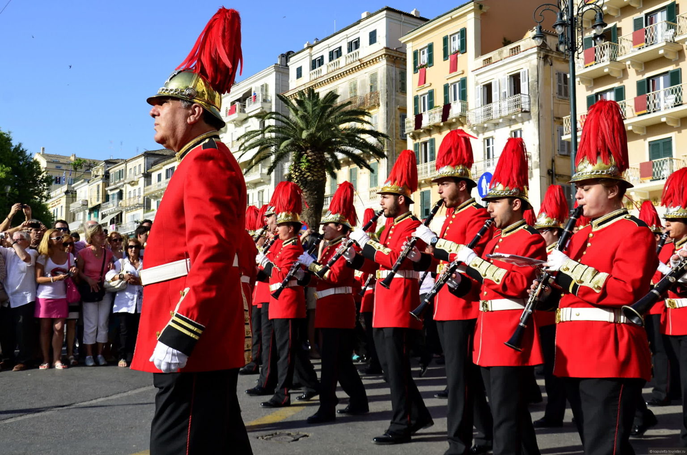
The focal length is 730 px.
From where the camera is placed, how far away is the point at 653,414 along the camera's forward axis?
295 inches

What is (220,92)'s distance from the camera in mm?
4172

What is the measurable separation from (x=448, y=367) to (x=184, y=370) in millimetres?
3305

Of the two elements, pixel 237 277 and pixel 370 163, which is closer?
pixel 237 277

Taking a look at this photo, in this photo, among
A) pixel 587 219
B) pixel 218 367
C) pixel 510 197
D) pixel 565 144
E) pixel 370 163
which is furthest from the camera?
pixel 370 163

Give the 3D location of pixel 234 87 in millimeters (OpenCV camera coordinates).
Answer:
(-8838, -11324, 58844)

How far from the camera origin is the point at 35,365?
11617 millimetres

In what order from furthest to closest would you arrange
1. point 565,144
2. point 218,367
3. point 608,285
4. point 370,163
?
point 370,163 → point 565,144 → point 608,285 → point 218,367

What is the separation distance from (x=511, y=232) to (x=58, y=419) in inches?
198

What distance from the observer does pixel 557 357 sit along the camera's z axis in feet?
15.6

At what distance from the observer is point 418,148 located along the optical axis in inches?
1652

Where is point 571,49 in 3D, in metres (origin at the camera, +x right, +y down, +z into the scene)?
(5.14, -4.00, 16.31)

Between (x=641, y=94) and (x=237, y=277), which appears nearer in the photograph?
(x=237, y=277)

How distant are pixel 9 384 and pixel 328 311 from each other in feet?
15.8

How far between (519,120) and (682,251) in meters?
31.0

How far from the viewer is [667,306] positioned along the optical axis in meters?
7.56

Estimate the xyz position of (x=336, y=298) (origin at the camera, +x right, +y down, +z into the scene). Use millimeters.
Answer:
(-78, 797, 8180)

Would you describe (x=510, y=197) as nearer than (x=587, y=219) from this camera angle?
Yes

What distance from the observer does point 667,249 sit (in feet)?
30.4

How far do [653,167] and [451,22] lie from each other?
593 inches

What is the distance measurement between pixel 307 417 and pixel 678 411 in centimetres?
427

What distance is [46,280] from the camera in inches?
449

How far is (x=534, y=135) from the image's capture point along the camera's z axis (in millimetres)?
35156
